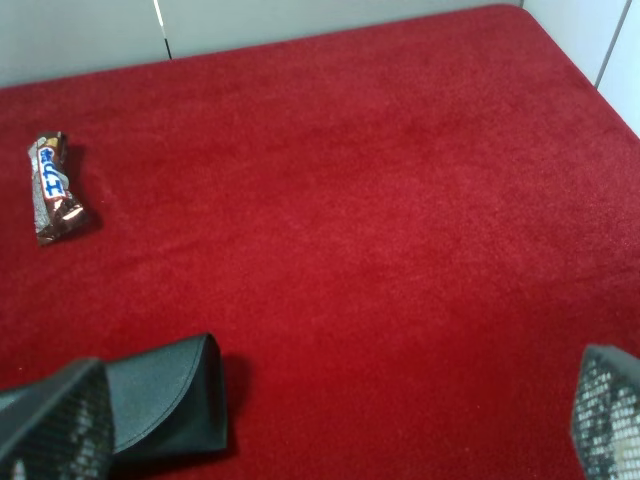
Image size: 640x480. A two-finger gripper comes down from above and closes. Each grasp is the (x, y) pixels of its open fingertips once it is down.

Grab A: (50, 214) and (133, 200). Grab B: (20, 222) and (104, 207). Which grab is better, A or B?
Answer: B

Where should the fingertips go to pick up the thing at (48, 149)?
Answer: [[24, 195], [83, 180]]

